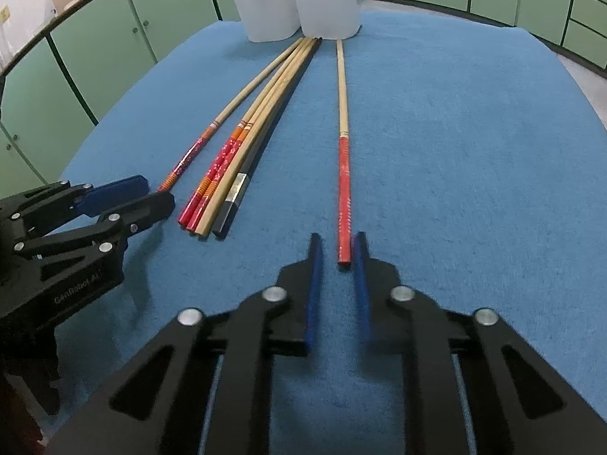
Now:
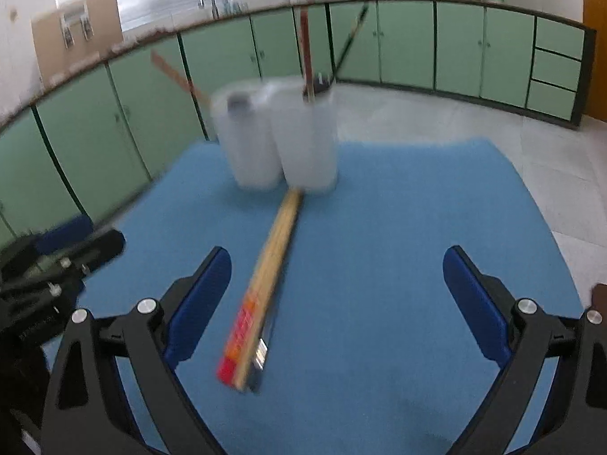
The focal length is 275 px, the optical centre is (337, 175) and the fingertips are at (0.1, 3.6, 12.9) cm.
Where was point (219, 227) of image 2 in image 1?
[226, 74]
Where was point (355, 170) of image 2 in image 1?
[380, 25]
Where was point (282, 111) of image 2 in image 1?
out of view
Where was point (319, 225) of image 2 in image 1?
[333, 62]
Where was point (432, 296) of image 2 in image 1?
[462, 134]
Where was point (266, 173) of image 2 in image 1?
[280, 23]
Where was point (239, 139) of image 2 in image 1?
out of view
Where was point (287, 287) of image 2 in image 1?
[287, 116]
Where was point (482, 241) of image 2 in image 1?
[518, 94]
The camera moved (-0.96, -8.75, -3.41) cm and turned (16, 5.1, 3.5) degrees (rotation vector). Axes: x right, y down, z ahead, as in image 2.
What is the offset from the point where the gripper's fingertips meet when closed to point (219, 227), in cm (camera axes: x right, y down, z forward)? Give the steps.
Match in image 1: (226, 74)
Lens distortion: too large to triangulate
Depth ≈ 30.1 cm
Right of the camera ≈ -14.1 cm
Down from the camera ≈ 6.2 cm
From the fingertips = (right, down, depth) − fingertips = (-14.1, 6.2, 30.1) − (0.1, 3.6, 12.9) = (-14.2, 2.6, 17.2) cm
Would the fingertips close on that exact spot? no
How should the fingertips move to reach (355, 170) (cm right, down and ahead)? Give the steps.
Match in image 1: (380, 25)
Lens distortion: too large to triangulate
Depth ≈ 37.3 cm
Right of the camera = (x − centre x) × depth ÷ focal length = (355 − 337) × 37.3 ÷ 275 = 2.4 cm
Down from the camera = (y − centre y) × depth ÷ focal length = (170 − 175) × 37.3 ÷ 275 = -0.7 cm
From the fingertips = (right, down, depth) − fingertips = (2.4, -0.7, 37.3) − (0.1, 3.6, 12.9) = (2.3, -4.3, 24.4) cm
Would the fingertips close on that exact spot? no
